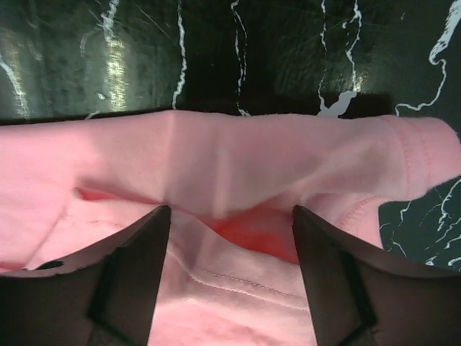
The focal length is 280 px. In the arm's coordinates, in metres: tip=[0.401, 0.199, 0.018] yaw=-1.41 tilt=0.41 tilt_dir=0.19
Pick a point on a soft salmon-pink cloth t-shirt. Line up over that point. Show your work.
Soft salmon-pink cloth t-shirt: at (252, 166)
Spot straight below the gripper: (230, 212)
Offset right in the picture ~ 0.010 m
Offset up in the picture ~ 0.032 m
Picture right, in the arm's axes = (cos(yaw), sin(yaw)) = (cos(-1.41), sin(-1.41)) = (0.160, -0.987)
Picture up, in the arm's axes = (-sin(yaw), cos(yaw)) = (0.987, 0.160)
Move = offset right * picture right + offset up * picture up = 0.010 * (0.160, -0.987) + 0.032 * (0.987, 0.160) = (0.033, -0.005) m
New position = tip + move = (0.401, 0.199) + (0.033, -0.005) = (0.434, 0.194) m
Distance to move = sqrt(0.033**2 + (-0.005)**2) = 0.033 m
Lined up before the move (within 0.02 m)? 0.033 >= 0.02, so no
